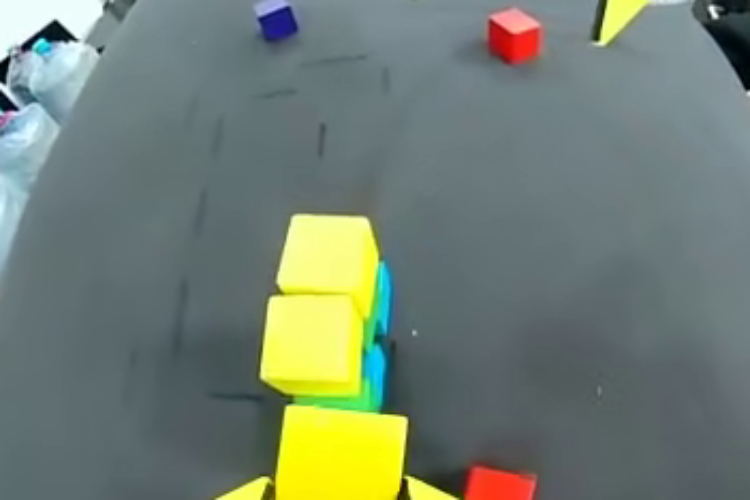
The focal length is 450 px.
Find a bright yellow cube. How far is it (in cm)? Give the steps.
Pixel: (310, 336)
Edge pixels: (263, 342), (359, 347)
Span in pixels = √((359 - 263)² + (347 - 342)²) = 96 px
Physical span ≈ 3.3 cm
Distance = focal length × physical span / span in pixels = 450 × 3.3 / 96 = 15.5 cm
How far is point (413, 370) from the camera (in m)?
0.230
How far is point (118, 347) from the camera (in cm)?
27.4
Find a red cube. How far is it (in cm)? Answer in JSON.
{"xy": [516, 35], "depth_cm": 26.4}
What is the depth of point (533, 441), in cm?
20.3
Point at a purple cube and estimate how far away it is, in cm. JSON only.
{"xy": [274, 13], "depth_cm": 33.2}
